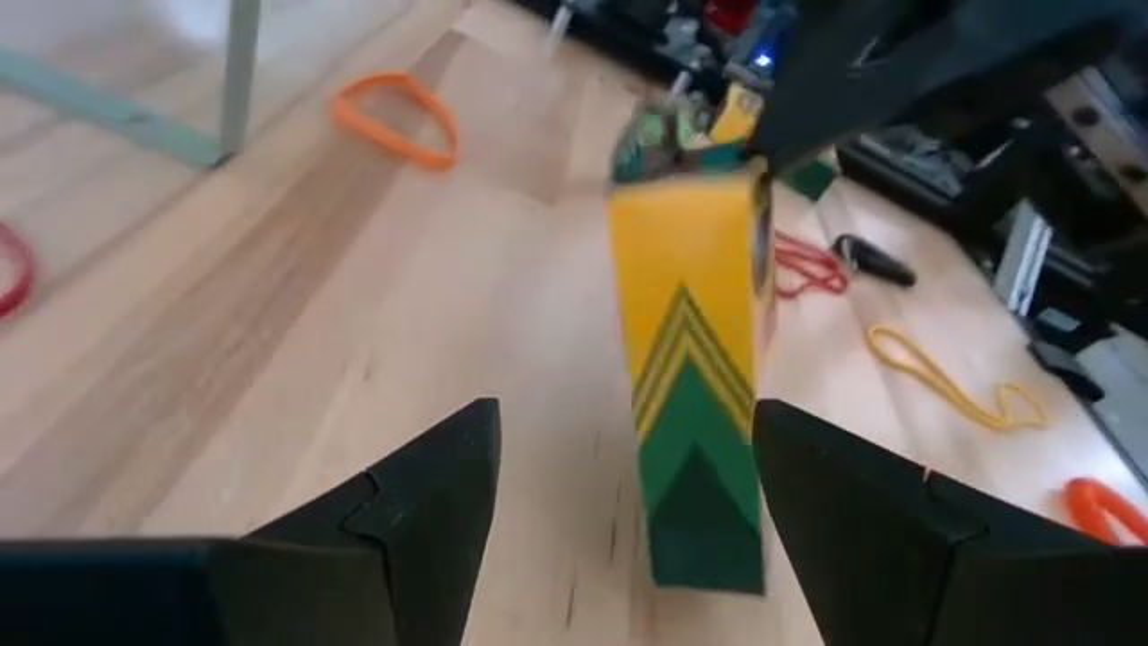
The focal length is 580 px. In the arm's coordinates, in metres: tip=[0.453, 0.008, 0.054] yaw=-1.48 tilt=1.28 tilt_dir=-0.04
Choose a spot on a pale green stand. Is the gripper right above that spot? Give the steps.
Pale green stand: at (81, 99)
Where the gripper would land: (532, 574)
Error right in the picture: about -0.166 m
Error up in the picture: about 0.114 m
Picture right, in the arm's axes = (cos(yaw), sin(yaw)) = (cos(-1.48), sin(-1.48)) = (0.091, -0.996)
Picture up, in the arm's axes = (-sin(yaw), cos(yaw)) = (0.996, 0.091)
Move = error right * picture right + error up * picture up = -0.166 * (0.091, -0.996) + 0.114 * (0.996, 0.091) = (0.098, 0.176) m
Target = tip + move = (0.453, 0.008) + (0.098, 0.176) = (0.551, 0.184) m
Distance to move = sqrt(0.098^2 + 0.176^2) = 0.201 m
Lined up (within 0.02 m)? 0.201 >= 0.02, so no
